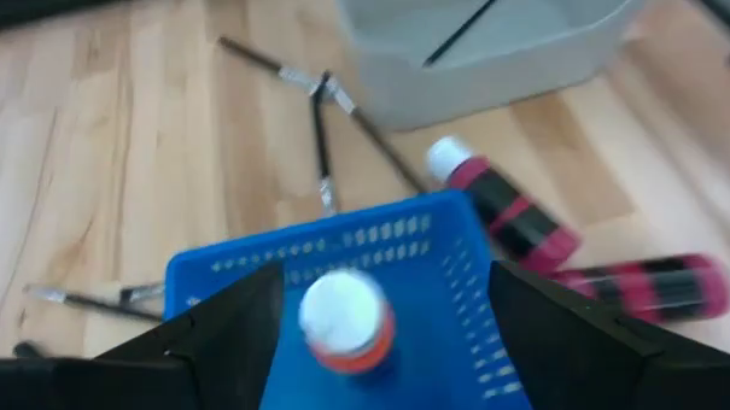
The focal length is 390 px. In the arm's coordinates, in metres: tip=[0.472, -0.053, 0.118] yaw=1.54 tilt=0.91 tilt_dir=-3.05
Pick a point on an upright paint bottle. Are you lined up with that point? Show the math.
Upright paint bottle: at (344, 322)
Spot straight below the gripper: (410, 362)
Error right in the picture ~ -0.018 m
Error up in the picture ~ -0.006 m, ignoring height (the point only appears above the landing spot because of the viewpoint)
Picture right, in the arm's axes = (cos(yaw), sin(yaw)) = (cos(1.54), sin(1.54)) = (0.031, 1.000)
Picture up, in the arm's axes = (-sin(yaw), cos(yaw)) = (-1.000, 0.031)
Move = error right * picture right + error up * picture up = -0.018 * (0.031, 1.000) + (-0.006) * (-1.000, 0.031) = (0.005, -0.018) m
Goal = tip + move = (0.472, -0.053) + (0.005, -0.018) = (0.477, -0.071) m
Length of the move = sqrt(0.005**2 + (-0.018)**2) = 0.019 m
Lined up (within 0.02 m)? 0.019 < 0.02, so yes
